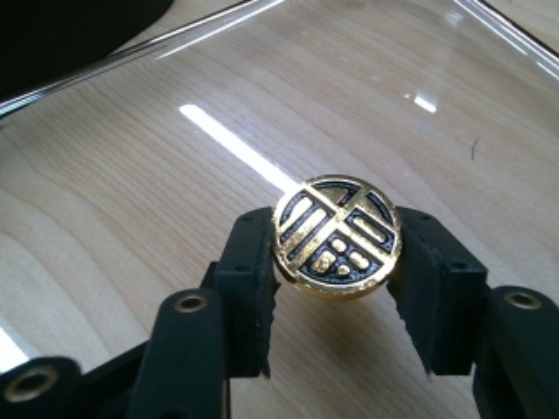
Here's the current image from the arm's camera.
Query: Please report the distance between the lens and pixel <163, 262>. (in centimetres) A rough figure will do.
Result: about 14cm
Query: Distance to pixel <493, 248> exceeds distance to pixel <367, 208> by how much? (in centimetres) A rough figure will do.
Result: about 4cm
Query: Please verify whether the lens is less than 30cm from pixel <338, 322>. (yes/no)
Result: yes
Query: Depth order question: does pixel <166, 192> come after pixel <317, 238> going away from the camera? (yes/no)
Result: yes
Query: Camera distance of pixel <289, 56>? (in centimetres) A rough figure will do.
Result: about 18cm
